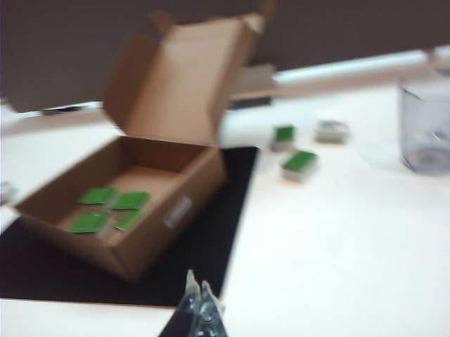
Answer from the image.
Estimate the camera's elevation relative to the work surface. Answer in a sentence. The camera is 10.1 inches above the work surface.
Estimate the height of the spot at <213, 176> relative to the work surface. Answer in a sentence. Relative to the work surface, the height of the spot at <213, 176> is 1.1 inches.
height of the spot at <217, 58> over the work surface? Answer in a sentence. The spot at <217, 58> is 5.6 inches above the work surface.
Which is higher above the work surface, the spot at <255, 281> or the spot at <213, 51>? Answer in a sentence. Of the spot at <255, 281> and the spot at <213, 51>, the spot at <213, 51> is higher.
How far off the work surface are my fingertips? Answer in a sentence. The fingertips are 7.0 inches off the work surface.
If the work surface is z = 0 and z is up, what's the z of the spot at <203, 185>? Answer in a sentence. Relative to the work surface, the height of the spot at <203, 185> is 1.2 inches.
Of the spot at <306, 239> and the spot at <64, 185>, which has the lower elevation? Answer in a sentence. Of the spot at <306, 239> and the spot at <64, 185>, the spot at <306, 239> is lower.
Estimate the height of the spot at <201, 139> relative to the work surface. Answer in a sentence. Measured up from the work surface, the spot at <201, 139> is at 2.5 inches.
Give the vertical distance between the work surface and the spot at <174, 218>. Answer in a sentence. The spot at <174, 218> is 1.1 inches above the work surface.
